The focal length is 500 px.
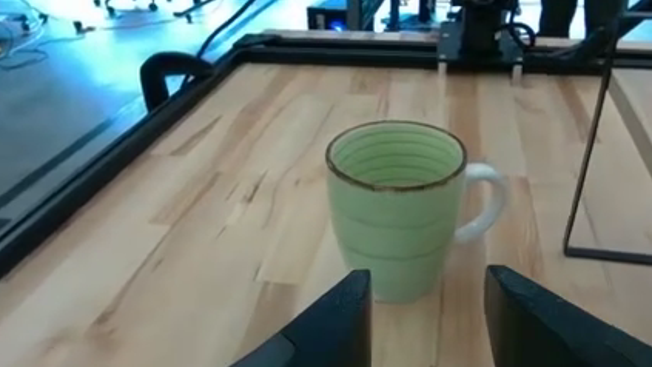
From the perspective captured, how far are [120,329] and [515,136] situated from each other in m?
0.429

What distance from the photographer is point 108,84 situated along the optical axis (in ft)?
10.294

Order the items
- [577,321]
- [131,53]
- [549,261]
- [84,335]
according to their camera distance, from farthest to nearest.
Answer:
1. [131,53]
2. [549,261]
3. [84,335]
4. [577,321]

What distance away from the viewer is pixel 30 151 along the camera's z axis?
243.4 cm

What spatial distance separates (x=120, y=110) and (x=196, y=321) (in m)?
2.687

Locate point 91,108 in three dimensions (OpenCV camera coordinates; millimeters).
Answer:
(-1243, -397, 2829)

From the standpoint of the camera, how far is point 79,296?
37.2 centimetres

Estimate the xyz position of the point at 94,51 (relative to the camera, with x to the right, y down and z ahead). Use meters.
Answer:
(-1.585, -0.908, 3.664)

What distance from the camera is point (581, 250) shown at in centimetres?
37.1

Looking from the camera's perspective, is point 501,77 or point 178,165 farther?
point 501,77

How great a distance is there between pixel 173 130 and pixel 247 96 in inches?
4.74

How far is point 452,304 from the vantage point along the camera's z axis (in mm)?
338

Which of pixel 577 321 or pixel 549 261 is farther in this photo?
pixel 549 261

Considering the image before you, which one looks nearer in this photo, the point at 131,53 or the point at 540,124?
the point at 540,124

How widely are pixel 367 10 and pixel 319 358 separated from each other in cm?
234.9

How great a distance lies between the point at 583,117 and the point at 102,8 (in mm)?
4789

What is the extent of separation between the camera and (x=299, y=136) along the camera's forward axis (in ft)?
1.875

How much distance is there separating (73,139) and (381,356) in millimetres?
2558

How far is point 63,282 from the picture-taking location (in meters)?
0.386

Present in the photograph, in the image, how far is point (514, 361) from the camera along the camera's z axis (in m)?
0.083

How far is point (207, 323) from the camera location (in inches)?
13.45

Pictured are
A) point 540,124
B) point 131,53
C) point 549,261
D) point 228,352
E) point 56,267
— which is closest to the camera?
point 228,352

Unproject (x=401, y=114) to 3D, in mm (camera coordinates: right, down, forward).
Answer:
(93, -83, 607)
